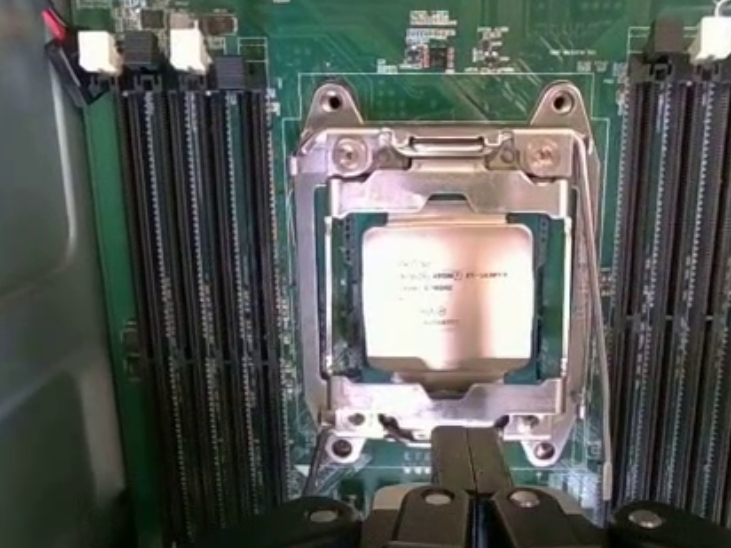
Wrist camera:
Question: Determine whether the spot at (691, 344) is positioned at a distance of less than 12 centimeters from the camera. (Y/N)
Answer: N

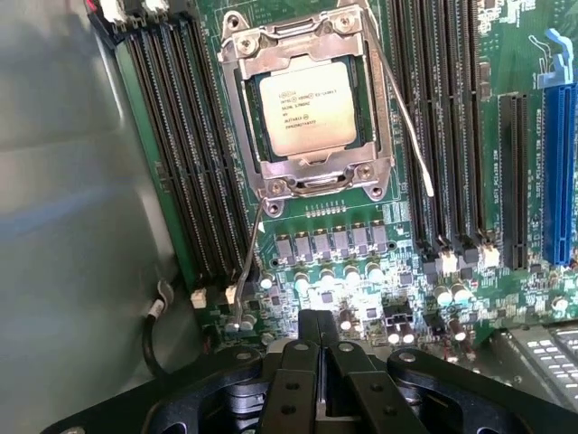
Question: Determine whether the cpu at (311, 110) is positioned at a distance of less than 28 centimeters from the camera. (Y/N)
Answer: Y

